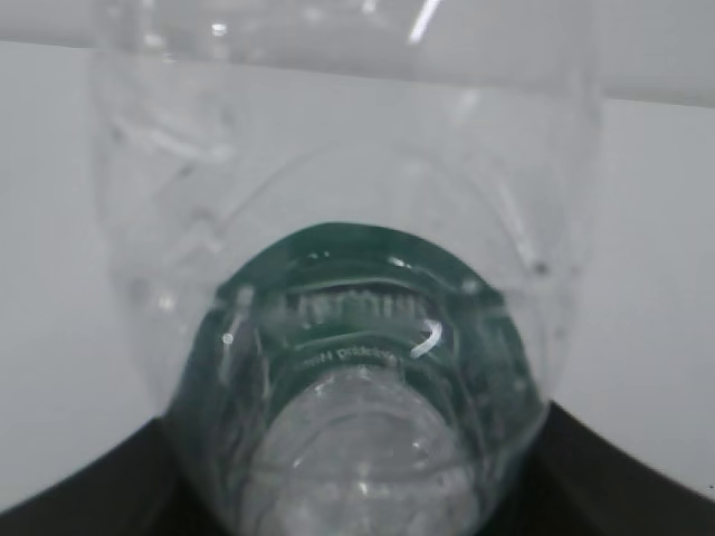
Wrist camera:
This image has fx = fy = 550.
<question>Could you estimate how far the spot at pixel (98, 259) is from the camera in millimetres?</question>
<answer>230mm</answer>
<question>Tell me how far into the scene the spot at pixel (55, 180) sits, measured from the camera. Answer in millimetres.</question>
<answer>274mm</answer>
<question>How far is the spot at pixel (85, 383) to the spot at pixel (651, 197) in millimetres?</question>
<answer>252mm</answer>
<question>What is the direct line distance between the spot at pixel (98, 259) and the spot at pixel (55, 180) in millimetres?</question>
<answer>73mm</answer>
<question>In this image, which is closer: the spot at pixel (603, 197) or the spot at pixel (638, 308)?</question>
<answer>the spot at pixel (638, 308)</answer>
